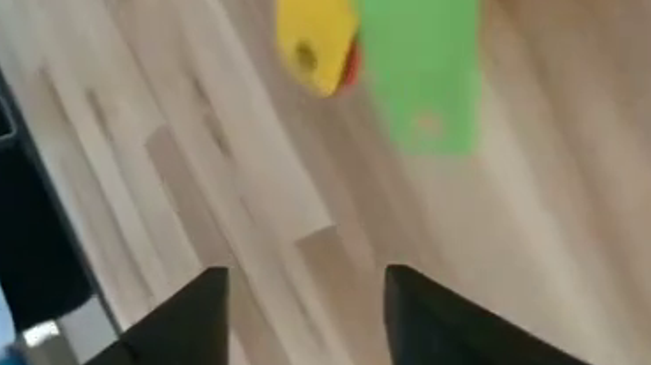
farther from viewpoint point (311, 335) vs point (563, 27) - Point (311, 335)
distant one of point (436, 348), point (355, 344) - Point (355, 344)
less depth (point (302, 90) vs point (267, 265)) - Point (302, 90)
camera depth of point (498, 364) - 70 mm
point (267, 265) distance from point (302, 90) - 109 mm
